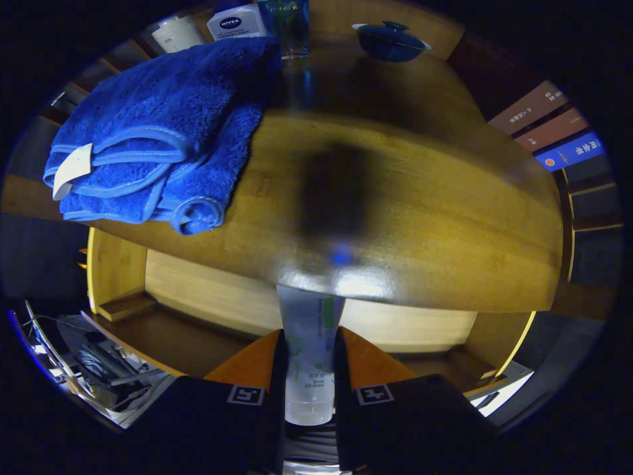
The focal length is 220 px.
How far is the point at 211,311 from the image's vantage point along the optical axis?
0.215 meters

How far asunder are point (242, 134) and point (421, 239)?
129 mm

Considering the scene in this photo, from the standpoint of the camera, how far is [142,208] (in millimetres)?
96

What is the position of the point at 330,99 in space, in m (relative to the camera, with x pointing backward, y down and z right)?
(-0.125, -0.115, 0.010)

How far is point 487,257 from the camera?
120 millimetres

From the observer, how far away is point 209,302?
0.215 metres

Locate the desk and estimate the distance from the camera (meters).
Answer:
(413, 218), 0.122 meters

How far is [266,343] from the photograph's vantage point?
11.1 cm

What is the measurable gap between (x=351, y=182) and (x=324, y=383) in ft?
0.473

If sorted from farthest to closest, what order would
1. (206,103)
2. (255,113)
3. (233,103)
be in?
1. (255,113)
2. (233,103)
3. (206,103)

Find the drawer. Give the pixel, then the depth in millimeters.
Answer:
(202, 297), 215 millimeters

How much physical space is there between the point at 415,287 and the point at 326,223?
0.070 meters

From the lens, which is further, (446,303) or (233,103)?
(446,303)

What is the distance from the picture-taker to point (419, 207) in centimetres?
12.2

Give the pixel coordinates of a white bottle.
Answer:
(236, 23)

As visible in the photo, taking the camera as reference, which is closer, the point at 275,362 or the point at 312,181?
the point at 275,362

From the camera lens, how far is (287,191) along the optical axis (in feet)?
0.399

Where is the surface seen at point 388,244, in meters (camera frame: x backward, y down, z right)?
(-0.121, 0.004, 0.042)

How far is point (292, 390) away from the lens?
0.339ft

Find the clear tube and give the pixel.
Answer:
[309,349]

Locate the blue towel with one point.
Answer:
(150,132)

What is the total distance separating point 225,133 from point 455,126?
0.552ft

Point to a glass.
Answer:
(289, 26)
